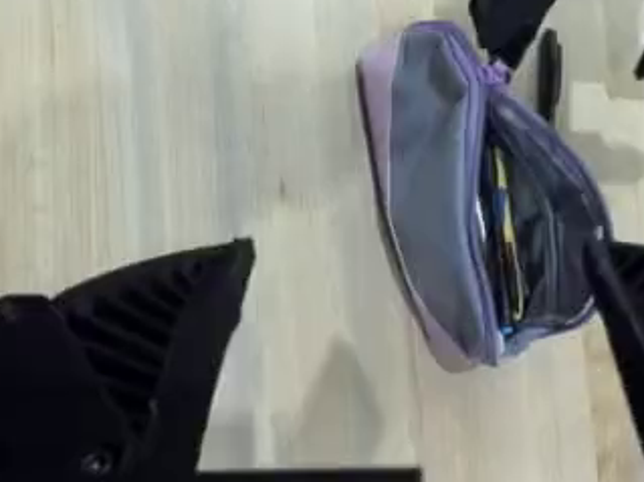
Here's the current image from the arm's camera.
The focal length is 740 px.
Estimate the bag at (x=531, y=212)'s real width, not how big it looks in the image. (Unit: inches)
5.1
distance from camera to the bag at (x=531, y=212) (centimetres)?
47.9
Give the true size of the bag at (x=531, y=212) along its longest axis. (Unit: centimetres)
21.2
